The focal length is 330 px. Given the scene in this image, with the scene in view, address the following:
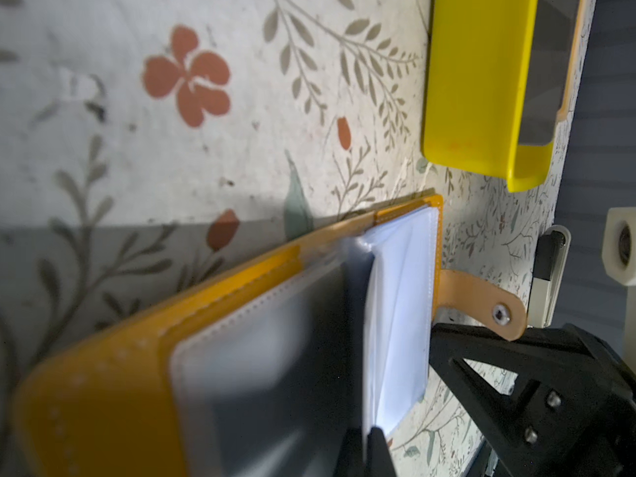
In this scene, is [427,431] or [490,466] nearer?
[427,431]

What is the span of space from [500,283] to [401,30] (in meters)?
0.270

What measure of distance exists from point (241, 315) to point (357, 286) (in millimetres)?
45

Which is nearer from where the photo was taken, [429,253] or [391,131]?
[391,131]

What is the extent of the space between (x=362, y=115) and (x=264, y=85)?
0.130ft

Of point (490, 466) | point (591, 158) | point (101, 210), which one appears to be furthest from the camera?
point (591, 158)

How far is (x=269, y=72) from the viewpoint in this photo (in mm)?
84

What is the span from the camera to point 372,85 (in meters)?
0.114

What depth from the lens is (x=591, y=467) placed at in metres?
0.126

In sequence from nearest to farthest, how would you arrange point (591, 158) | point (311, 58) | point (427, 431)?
1. point (311, 58)
2. point (427, 431)
3. point (591, 158)

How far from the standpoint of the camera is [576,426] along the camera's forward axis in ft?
0.433

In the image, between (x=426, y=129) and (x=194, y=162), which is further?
(x=426, y=129)

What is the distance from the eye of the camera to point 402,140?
0.435 feet

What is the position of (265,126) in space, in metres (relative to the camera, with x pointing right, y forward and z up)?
(-0.012, 0.085, 0.025)

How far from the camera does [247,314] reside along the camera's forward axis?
76mm

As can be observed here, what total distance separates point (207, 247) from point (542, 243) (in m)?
0.515

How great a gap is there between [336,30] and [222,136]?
0.048 m

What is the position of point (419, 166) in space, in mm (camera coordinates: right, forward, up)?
(47, 147, 30)

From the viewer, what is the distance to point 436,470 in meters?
0.243

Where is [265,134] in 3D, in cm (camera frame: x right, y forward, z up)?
(-1.2, 8.6, 2.4)

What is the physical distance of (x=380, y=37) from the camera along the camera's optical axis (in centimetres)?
11.3

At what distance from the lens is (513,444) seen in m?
0.148
